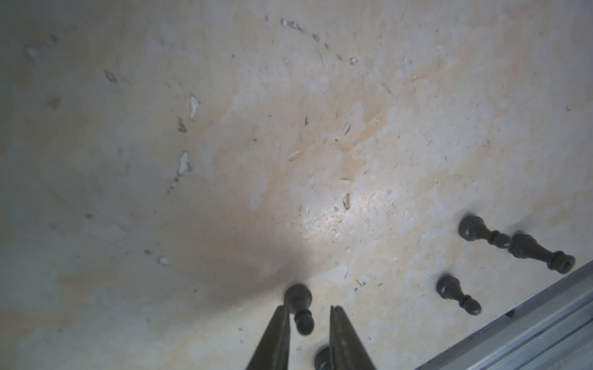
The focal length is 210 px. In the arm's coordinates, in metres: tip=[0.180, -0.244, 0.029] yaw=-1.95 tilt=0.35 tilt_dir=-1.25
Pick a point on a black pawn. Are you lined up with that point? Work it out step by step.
Black pawn: at (298, 297)
Where the gripper would land: (294, 288)
Offset right in the picture: about 0.003 m
Offset up in the picture: about -0.004 m
Picture right, in the arm's axes = (cos(yaw), sin(yaw)) = (cos(-1.95), sin(-1.95)) = (-0.370, -0.929)
Picture up, in the arm's axes = (-sin(yaw), cos(yaw)) = (0.929, -0.370)
Move = offset right * picture right + offset up * picture up = 0.003 * (-0.370, -0.929) + (-0.004) * (0.929, -0.370) = (-0.005, -0.001) m
Goal = tip + move = (0.180, -0.244) + (-0.005, -0.001) = (0.175, -0.245) m
Distance to move = sqrt((-0.005)^2 + (-0.001)^2) = 0.005 m
Lined up (within 0.02 m)? 0.005 < 0.02, so yes
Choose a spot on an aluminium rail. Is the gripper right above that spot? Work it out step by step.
Aluminium rail: at (529, 336)
Where the gripper would land: (294, 288)
Offset right in the picture: about 0.214 m
Offset up in the picture: about -0.089 m
Picture right, in the arm's axes = (cos(yaw), sin(yaw)) = (cos(-1.95), sin(-1.95)) = (-0.370, -0.929)
Picture up, in the arm's axes = (-sin(yaw), cos(yaw)) = (0.929, -0.370)
Move = offset right * picture right + offset up * picture up = 0.214 * (-0.370, -0.929) + (-0.089) * (0.929, -0.370) = (-0.162, -0.166) m
Goal = tip + move = (0.180, -0.244) + (-0.162, -0.166) = (0.018, -0.410) m
Distance to move = sqrt((-0.162)^2 + (-0.166)^2) = 0.232 m
Lined up (within 0.02 m)? 0.232 >= 0.02, so no
